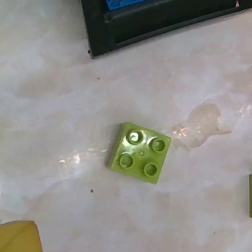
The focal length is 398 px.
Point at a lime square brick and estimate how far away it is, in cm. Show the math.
Position in the image: (139, 152)
Edge pixels: (114, 143), (163, 161)
Size in the image = √((163 − 114)² + (161 − 143)²) = 52 px
True size ≈ 3.3 cm
Distance = focal length × true size / size in the image = 398 × 3.3 / 52 = 25.3 cm
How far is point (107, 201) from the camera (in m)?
0.260
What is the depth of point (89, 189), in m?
0.258
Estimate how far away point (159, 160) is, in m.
0.255
